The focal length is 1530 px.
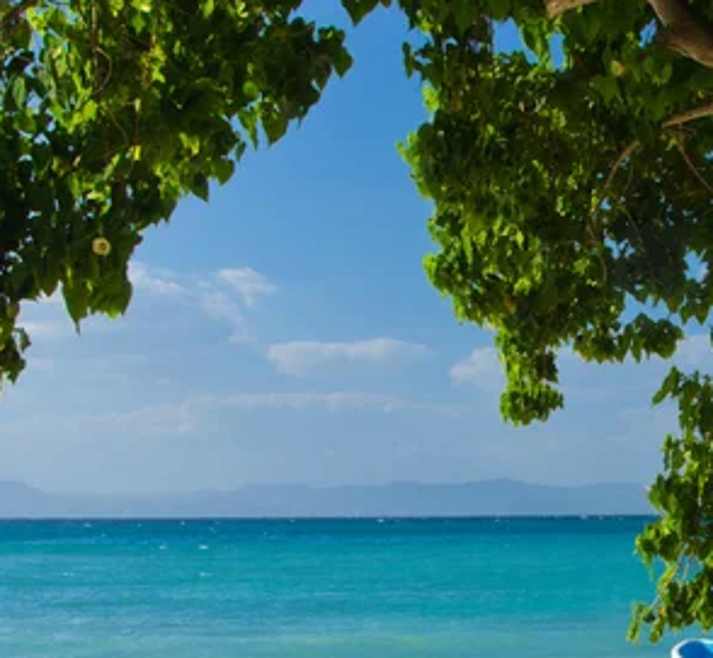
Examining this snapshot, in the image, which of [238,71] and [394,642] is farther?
[394,642]

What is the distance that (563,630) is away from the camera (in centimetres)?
3025

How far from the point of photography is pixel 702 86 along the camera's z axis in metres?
6.19

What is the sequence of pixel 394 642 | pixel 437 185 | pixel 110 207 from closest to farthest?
pixel 110 207 < pixel 437 185 < pixel 394 642

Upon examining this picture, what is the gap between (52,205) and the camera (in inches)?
192

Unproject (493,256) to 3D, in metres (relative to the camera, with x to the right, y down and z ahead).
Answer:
(0.74, -0.39, 8.28)

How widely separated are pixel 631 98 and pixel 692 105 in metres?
1.39

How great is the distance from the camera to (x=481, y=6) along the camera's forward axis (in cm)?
629

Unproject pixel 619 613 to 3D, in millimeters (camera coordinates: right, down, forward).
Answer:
(6018, 6485, 34612)

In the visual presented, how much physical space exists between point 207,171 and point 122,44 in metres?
0.54

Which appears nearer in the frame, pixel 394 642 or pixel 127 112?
pixel 127 112

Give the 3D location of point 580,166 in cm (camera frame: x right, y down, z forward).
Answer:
(119, -86, 820)

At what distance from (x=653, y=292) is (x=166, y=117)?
3.81 meters

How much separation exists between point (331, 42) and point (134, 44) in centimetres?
73

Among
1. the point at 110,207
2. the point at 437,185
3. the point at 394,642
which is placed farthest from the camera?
the point at 394,642

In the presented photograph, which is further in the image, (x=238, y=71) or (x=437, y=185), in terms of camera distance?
(x=437, y=185)

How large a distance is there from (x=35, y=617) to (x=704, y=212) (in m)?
27.9

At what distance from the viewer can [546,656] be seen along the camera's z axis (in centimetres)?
2514

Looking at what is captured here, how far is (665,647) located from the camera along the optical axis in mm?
26975

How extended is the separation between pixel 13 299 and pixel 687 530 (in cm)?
413

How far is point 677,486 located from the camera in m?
7.60

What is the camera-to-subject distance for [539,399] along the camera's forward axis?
8736 mm

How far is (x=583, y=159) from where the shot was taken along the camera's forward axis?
8.17m
